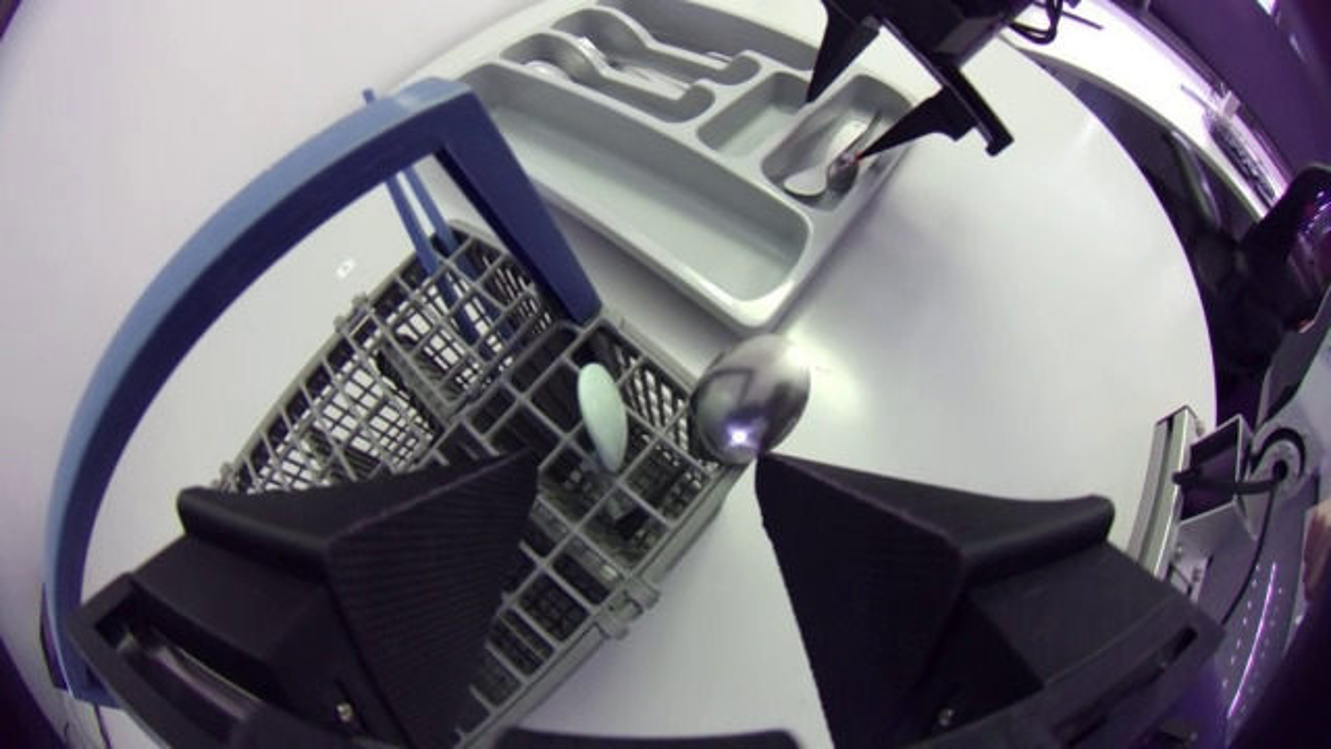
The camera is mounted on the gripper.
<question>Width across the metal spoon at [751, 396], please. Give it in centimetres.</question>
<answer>Around 3.3 cm across.</answer>
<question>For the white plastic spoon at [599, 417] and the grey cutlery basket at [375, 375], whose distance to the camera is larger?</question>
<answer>The farther one is the grey cutlery basket.</answer>
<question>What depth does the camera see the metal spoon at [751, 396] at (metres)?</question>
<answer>The metal spoon at [751, 396] sits about 0.107 m away.</answer>
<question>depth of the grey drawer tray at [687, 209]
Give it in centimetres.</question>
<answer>It's roughly 32.0 cm from the lens.</answer>
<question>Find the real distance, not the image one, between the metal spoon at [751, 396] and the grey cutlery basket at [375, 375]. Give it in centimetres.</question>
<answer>approx 12.4 cm</answer>
